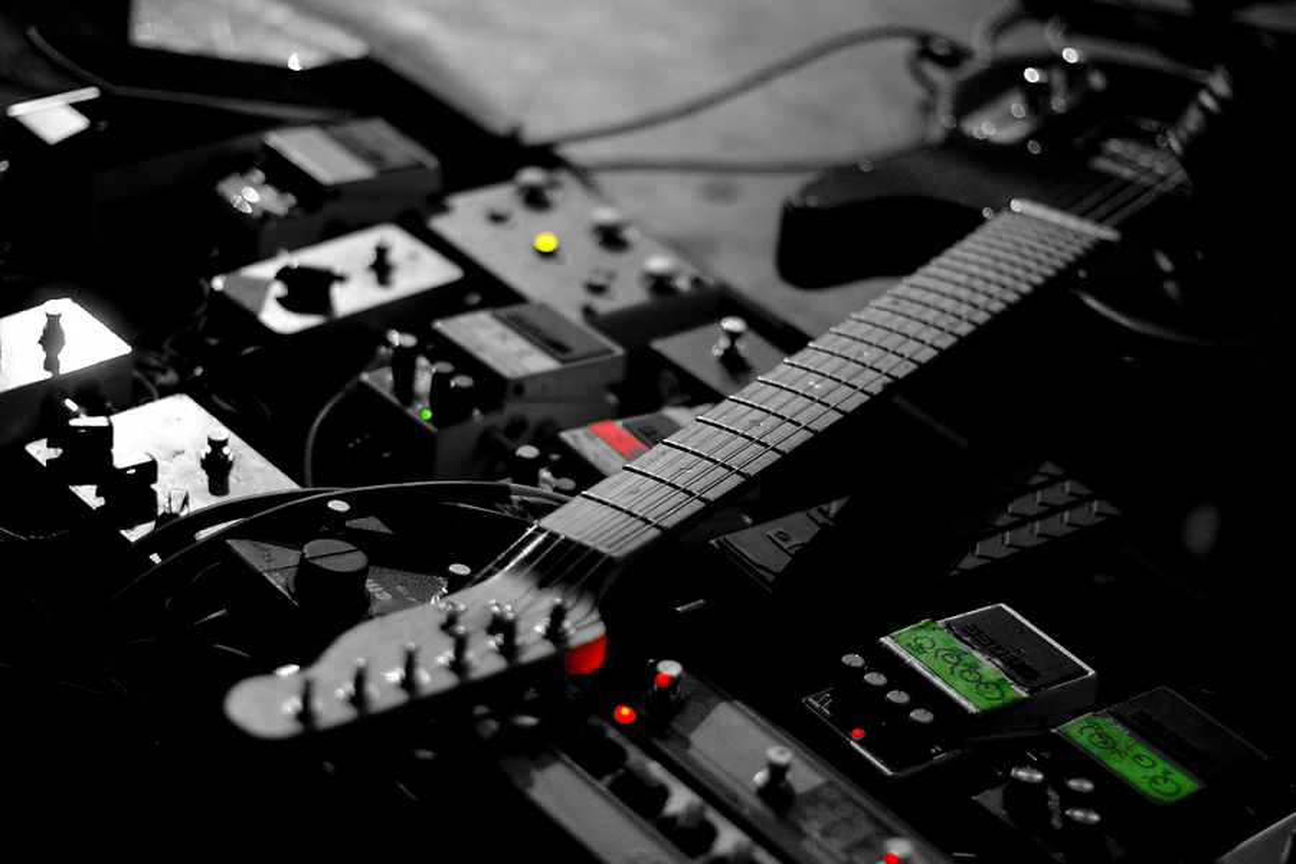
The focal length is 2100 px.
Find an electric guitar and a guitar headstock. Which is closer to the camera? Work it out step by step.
Electric guitar: pixel (657, 496), depth ≈ 89.8 cm
Guitar headstock: pixel (421, 660), depth ≈ 79.4 cm
Comparison: 79.4 < 89.8
Closer: guitar headstock
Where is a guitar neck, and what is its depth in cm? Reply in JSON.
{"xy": [824, 379], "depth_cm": 99.6}
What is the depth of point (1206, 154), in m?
1.147
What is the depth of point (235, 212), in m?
1.144
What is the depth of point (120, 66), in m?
1.194
